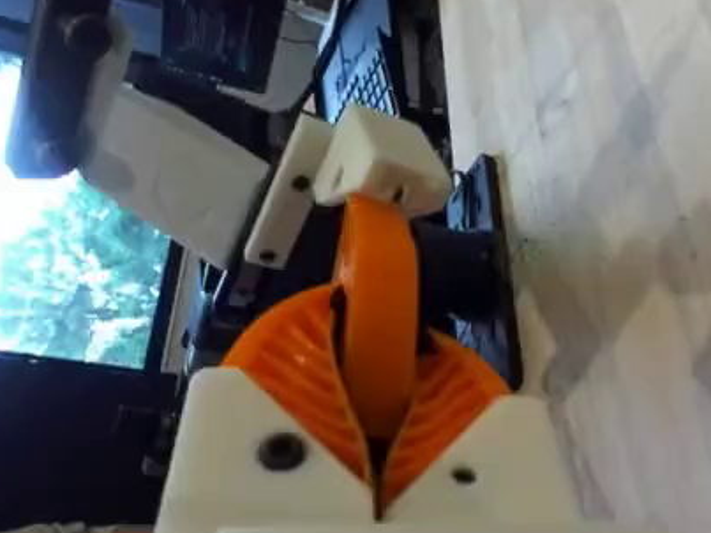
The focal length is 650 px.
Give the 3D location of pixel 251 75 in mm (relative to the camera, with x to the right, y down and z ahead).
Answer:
(-331, -611, 2074)

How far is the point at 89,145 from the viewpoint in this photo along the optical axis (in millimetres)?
316

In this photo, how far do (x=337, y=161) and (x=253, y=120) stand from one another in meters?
0.131

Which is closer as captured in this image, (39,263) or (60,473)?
(60,473)

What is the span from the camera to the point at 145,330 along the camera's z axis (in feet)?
9.796

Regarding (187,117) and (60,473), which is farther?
(60,473)

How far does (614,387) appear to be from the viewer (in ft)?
1.052

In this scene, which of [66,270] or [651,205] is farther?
[66,270]

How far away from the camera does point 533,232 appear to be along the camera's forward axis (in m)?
0.430

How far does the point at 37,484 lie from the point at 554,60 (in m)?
1.518

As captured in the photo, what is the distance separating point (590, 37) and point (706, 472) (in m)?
0.274

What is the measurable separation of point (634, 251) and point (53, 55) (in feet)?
0.957

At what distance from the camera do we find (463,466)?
157 millimetres

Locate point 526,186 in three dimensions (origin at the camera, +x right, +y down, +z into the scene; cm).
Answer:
(12.0, -5.6, 45.1)

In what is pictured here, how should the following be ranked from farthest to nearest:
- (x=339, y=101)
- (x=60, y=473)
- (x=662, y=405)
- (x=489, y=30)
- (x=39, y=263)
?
(x=39, y=263) → (x=60, y=473) → (x=339, y=101) → (x=489, y=30) → (x=662, y=405)

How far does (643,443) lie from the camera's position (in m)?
0.294

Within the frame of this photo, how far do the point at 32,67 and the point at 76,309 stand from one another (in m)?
2.872

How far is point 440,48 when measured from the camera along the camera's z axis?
0.730m

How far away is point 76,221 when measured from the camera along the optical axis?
306.0 cm

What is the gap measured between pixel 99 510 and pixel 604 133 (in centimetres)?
150.2

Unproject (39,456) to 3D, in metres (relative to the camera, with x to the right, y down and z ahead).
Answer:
(-0.750, 0.452, 1.541)

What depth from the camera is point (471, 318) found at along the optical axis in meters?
0.457

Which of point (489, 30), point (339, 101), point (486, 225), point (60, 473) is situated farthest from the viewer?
point (60, 473)
